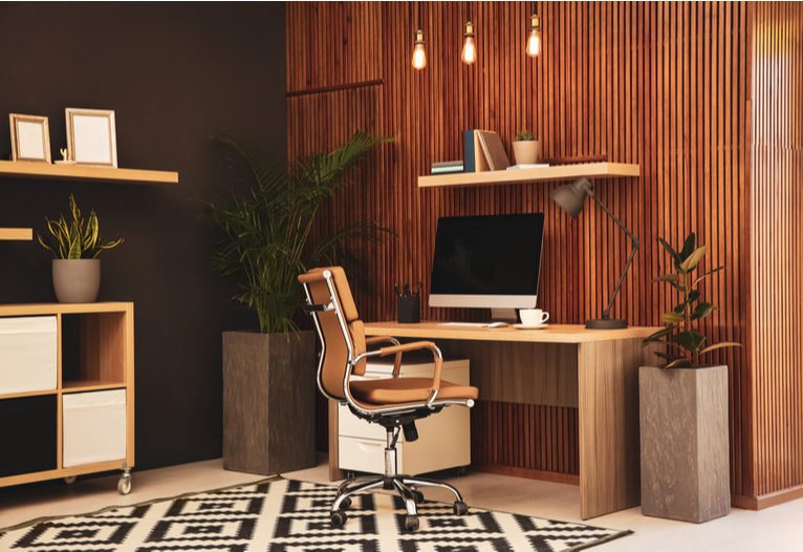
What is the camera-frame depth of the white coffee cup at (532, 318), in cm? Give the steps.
Edges: (519, 316), (549, 316)
Real size across the line of sight ≈ 15.3 cm
Size in pixels = 549 − 519 = 30 px
Focal length ≈ 920 px
Depth = focal length × real size ÷ size in pixels = 920 × 15.3 ÷ 30 = 469.2 cm
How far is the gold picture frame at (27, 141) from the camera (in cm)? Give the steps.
Edges: (29, 115), (29, 161)
Real size across the line of sight ≈ 24.9 cm
Size in pixels = 161 − 115 = 46 px
Depth = focal length × real size ÷ size in pixels = 920 × 24.9 ÷ 46 = 498.0 cm
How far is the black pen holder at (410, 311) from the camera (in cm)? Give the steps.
Edges: (408, 296), (408, 323)
Real size across the line of sight ≈ 15.4 cm
Size in pixels = 323 − 296 = 27 px
Depth = focal length × real size ÷ size in pixels = 920 × 15.4 ÷ 27 = 524.7 cm
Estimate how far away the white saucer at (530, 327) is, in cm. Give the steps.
Edges: (512, 326), (548, 326)
Real size across the line of sight ≈ 18.0 cm
Size in pixels = 548 − 512 = 36 px
Depth = focal length × real size ÷ size in pixels = 920 × 18.0 ÷ 36 = 460.0 cm
